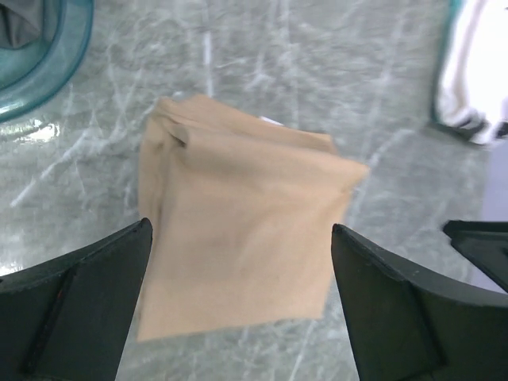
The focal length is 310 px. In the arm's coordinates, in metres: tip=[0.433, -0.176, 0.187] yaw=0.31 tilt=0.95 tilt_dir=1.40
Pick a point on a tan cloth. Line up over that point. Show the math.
Tan cloth: pixel (244, 194)
Spot straight below the gripper: (149, 199)
Error right in the picture ~ 0.086 m
Error up in the picture ~ 0.003 m
Picture right, in the arm's axes = (cos(yaw), sin(yaw)) = (cos(0.31), sin(0.31)) = (0.952, 0.305)
Picture up, in the arm's axes = (-sin(yaw), cos(yaw)) = (-0.305, 0.952)
Move = error right * picture right + error up * picture up = 0.086 * (0.952, 0.305) + 0.003 * (-0.305, 0.952) = (0.081, 0.029) m
New position = tip + move = (0.433, -0.176) + (0.081, 0.029) = (0.514, -0.147) m
Length of the move = sqrt(0.081**2 + 0.029**2) = 0.086 m
Lined up before the move (within 0.02 m)? 0.086 >= 0.02, so no
